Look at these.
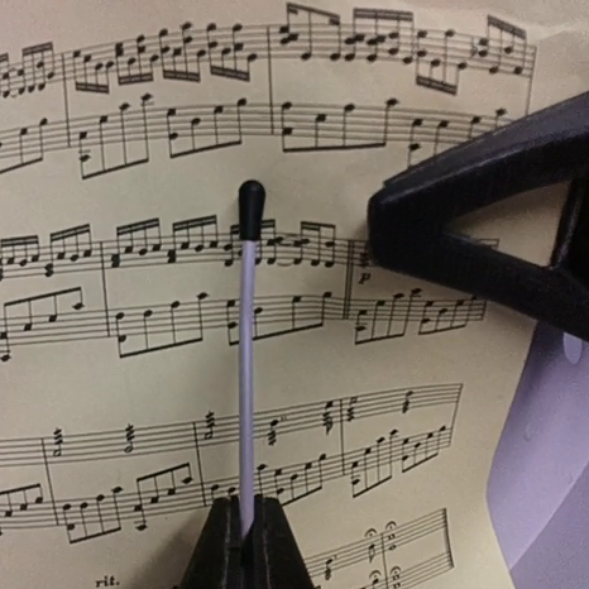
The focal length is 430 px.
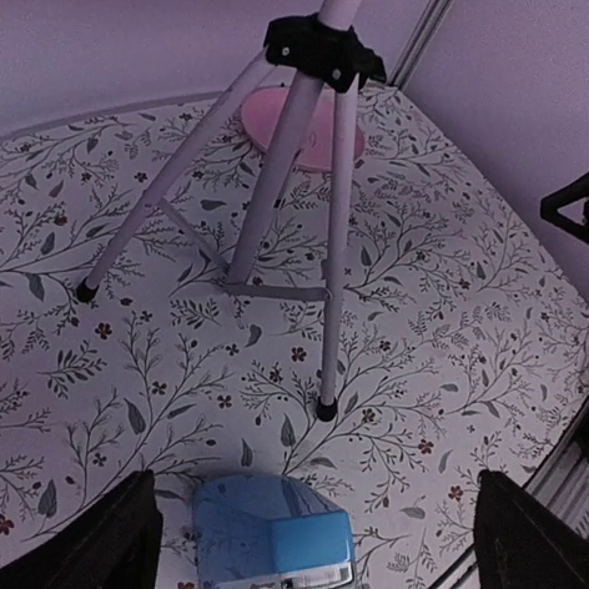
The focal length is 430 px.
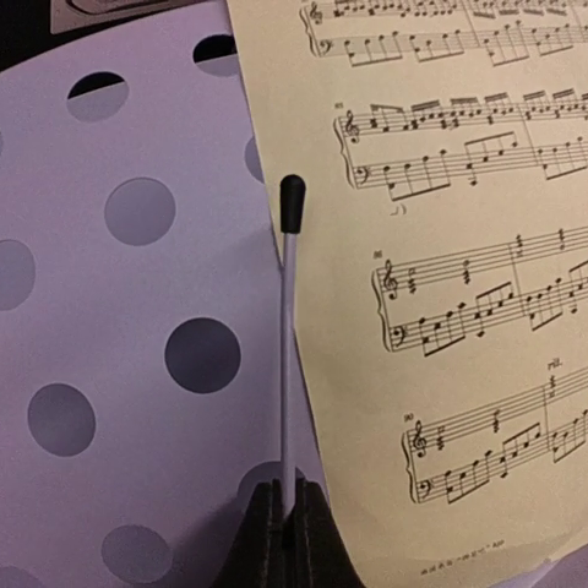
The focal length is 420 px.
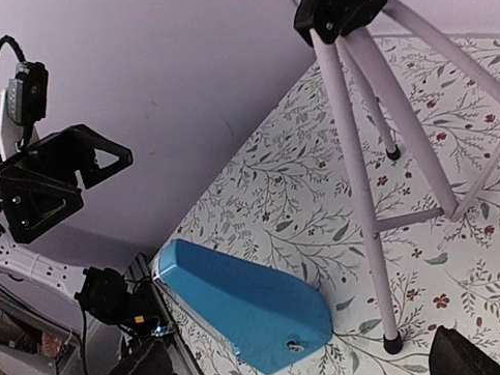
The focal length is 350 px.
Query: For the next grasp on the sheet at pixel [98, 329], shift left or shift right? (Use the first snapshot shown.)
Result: left
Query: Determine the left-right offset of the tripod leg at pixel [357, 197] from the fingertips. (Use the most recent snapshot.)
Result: 4.1 centimetres to the right
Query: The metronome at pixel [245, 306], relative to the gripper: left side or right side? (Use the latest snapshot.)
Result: left
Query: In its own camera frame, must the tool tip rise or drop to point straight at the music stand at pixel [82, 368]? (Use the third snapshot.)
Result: up
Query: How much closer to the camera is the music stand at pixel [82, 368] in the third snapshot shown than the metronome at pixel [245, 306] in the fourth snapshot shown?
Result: 22.9 centimetres
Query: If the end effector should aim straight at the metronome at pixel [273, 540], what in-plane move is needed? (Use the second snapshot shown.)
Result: 1.8 centimetres to the left / 8.1 centimetres down
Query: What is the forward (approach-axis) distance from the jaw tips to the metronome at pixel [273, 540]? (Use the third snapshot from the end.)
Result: roughly 3.4 centimetres
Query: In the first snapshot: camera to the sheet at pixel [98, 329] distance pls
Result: roughly 10.3 centimetres
